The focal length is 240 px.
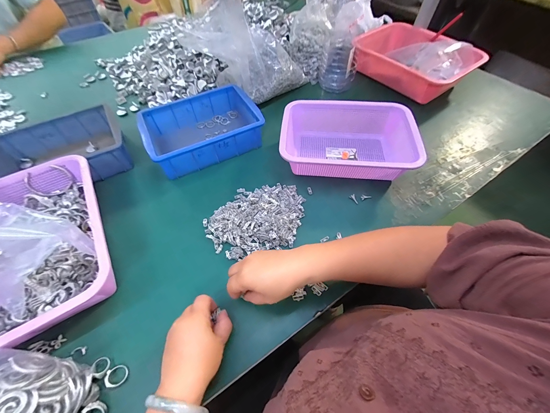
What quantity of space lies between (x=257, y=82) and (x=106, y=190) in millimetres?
437

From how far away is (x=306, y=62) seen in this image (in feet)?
2.217

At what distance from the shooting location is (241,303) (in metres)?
0.356

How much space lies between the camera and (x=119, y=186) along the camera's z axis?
0.500 metres

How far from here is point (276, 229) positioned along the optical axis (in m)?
0.415

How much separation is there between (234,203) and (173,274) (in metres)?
0.162

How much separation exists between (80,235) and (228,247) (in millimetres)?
248

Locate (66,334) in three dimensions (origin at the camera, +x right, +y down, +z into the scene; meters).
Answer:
(-0.303, 0.186, 0.342)

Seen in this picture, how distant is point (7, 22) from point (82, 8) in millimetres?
1588

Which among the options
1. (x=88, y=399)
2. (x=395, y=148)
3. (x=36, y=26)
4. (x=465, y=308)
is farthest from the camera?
(x=36, y=26)

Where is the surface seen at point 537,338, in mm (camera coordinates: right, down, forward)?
(192, 96, 172)

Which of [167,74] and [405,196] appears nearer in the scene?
[405,196]

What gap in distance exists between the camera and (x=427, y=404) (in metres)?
0.173

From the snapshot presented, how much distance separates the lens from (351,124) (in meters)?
0.548

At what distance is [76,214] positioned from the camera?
0.417 metres

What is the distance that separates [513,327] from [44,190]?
0.678 meters

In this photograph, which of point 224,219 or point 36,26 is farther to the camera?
point 36,26

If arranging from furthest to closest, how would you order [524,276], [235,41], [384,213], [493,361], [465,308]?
[235,41]
[384,213]
[465,308]
[524,276]
[493,361]

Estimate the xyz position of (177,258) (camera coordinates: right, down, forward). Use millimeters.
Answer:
(-169, 90, 411)

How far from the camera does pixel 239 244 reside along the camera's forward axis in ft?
1.352

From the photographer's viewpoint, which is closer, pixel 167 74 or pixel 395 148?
pixel 395 148

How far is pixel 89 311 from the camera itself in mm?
363

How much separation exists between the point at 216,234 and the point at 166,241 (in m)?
0.093
